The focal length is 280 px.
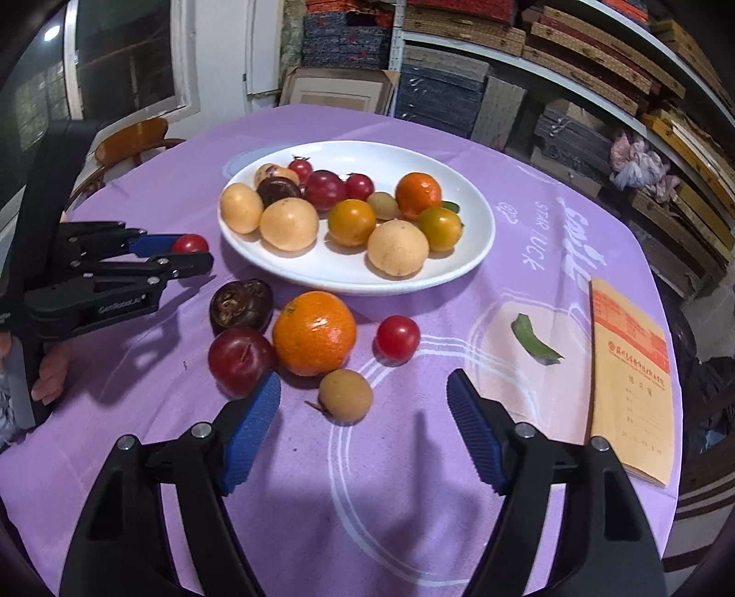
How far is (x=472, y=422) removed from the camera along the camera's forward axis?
0.082 m

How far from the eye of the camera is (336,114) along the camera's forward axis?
559mm

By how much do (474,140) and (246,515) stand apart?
4.670 feet

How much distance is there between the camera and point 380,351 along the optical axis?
17.0 centimetres

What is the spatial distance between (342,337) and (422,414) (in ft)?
0.222

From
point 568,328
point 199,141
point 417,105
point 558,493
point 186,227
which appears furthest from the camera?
point 417,105

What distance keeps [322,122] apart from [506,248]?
1.531 feet

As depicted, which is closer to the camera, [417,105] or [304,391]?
[304,391]

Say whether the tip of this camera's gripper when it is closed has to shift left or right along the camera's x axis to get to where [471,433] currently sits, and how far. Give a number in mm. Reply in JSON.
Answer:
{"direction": "right", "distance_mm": 35}

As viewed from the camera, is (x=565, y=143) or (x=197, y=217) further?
(x=565, y=143)

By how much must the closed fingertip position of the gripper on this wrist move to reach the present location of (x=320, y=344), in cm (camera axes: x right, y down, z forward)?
(-2.3, -1.6, 1.0)

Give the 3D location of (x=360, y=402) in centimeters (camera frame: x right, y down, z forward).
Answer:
(-0.2, 5.2, 13.9)

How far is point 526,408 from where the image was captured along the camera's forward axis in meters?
0.154

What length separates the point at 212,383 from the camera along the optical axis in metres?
0.154

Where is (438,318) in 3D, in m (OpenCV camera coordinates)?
(0.055, 0.012, 0.203)

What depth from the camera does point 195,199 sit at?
286 mm

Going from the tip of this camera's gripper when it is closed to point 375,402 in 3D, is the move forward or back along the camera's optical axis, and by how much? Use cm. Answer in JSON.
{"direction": "forward", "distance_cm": 3.0}

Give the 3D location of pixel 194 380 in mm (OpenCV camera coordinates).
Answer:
(-109, 50, 153)

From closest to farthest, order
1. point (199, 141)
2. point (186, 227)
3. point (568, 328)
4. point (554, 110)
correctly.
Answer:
point (568, 328) < point (186, 227) < point (199, 141) < point (554, 110)

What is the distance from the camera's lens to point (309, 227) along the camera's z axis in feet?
0.680

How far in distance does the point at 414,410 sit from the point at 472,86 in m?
1.322

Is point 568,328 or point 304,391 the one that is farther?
point 568,328

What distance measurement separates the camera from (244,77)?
1028mm

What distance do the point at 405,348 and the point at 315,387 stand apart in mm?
58

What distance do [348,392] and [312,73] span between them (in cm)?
160.5

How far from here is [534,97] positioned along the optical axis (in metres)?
0.859

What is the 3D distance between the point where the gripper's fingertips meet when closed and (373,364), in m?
0.047
